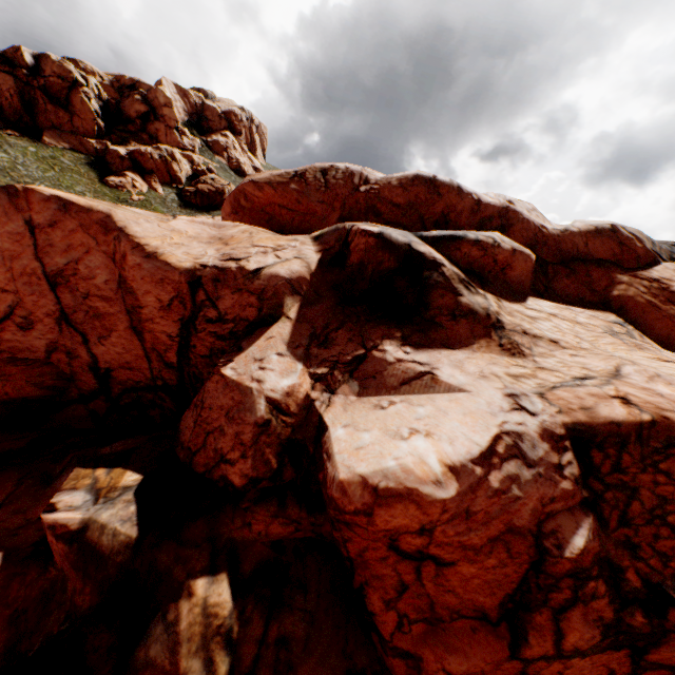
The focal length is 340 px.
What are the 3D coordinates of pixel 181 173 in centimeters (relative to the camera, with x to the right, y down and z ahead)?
(-2720, -2867, 5900)

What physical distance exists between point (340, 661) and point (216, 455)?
6.71 m

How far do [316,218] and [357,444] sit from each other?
1758 cm

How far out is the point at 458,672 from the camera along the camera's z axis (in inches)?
340

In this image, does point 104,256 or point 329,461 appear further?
point 104,256

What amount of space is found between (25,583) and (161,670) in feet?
18.4

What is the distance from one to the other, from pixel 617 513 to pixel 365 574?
6907mm

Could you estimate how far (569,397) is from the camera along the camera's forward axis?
11.0 m

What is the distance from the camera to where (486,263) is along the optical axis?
18.4 meters

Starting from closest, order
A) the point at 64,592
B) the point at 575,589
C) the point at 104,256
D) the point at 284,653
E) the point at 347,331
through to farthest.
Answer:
the point at 575,589 < the point at 284,653 < the point at 64,592 < the point at 347,331 < the point at 104,256

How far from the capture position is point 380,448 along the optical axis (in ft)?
31.4

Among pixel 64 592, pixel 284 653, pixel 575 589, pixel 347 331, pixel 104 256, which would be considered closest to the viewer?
pixel 575 589

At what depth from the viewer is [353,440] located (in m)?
10.3

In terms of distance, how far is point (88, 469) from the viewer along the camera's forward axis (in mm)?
11406

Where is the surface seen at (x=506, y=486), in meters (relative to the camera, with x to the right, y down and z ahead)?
(4.30, 3.79, 8.58)

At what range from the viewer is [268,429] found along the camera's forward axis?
1123 cm

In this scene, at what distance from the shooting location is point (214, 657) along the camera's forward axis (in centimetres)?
827

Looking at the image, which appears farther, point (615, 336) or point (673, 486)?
point (615, 336)

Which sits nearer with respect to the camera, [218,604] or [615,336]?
[218,604]

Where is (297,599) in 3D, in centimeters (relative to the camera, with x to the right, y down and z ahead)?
(-116, 766, 986)

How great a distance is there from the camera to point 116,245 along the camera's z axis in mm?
15742

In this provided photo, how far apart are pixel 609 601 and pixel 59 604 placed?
14.6 metres

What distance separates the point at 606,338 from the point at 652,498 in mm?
8762
